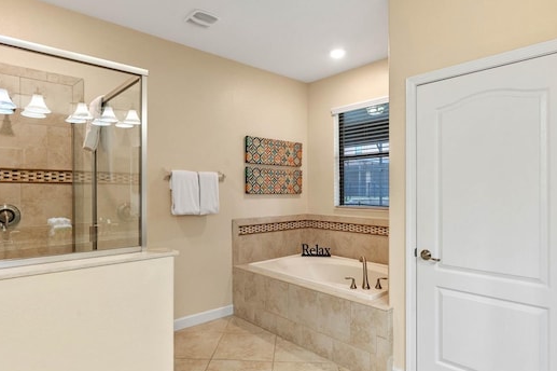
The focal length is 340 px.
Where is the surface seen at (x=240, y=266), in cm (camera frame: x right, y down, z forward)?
(-40, 86, 352)

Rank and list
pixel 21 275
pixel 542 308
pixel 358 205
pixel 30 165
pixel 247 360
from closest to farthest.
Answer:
pixel 21 275 → pixel 542 308 → pixel 30 165 → pixel 247 360 → pixel 358 205

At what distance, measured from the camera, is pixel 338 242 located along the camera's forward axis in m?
3.97

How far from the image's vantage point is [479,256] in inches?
76.2

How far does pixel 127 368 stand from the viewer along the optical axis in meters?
1.61

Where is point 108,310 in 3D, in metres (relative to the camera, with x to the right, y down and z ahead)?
(-0.80, 0.59, 1.55)

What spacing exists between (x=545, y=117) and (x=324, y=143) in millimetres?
2552

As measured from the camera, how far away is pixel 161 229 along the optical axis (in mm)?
3051

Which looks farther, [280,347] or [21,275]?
[280,347]

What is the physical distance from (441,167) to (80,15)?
9.52 feet

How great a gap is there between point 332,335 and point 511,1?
2.39m

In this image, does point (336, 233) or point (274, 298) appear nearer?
point (274, 298)

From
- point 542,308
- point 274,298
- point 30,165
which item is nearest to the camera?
point 542,308

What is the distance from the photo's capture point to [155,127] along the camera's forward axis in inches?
120

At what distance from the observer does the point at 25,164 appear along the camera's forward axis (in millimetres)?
2108

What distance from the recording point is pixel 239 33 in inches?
119

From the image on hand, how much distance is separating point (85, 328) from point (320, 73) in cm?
351

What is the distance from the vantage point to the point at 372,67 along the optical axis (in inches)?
145

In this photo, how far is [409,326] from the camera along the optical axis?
219 centimetres

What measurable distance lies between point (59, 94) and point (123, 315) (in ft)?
4.19

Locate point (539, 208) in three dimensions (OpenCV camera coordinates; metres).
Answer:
(1.32, 0.12, 1.73)

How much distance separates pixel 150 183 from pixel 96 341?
5.50 feet
